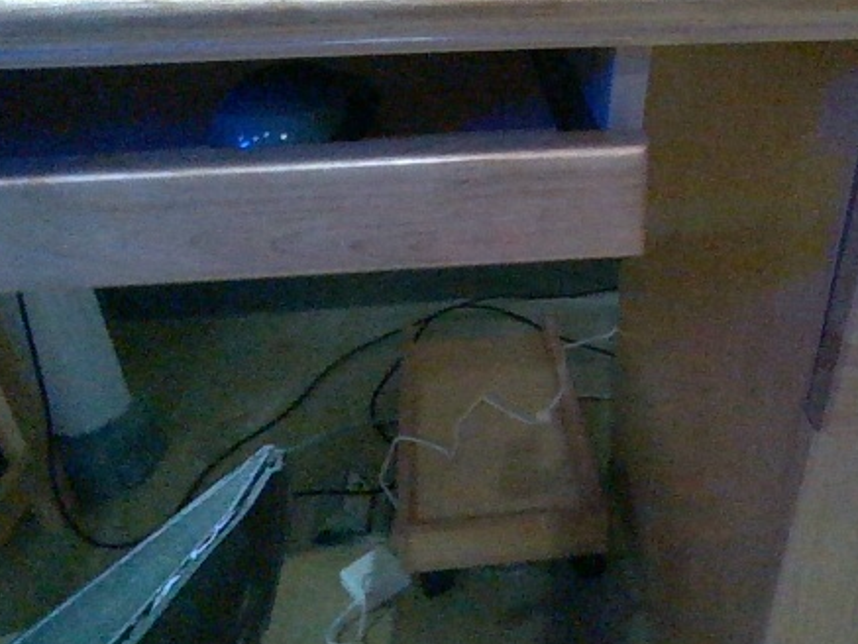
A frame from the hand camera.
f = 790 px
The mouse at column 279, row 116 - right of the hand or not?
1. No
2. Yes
1. No
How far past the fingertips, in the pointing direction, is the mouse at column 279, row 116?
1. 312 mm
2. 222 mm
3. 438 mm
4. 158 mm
2. 222 mm
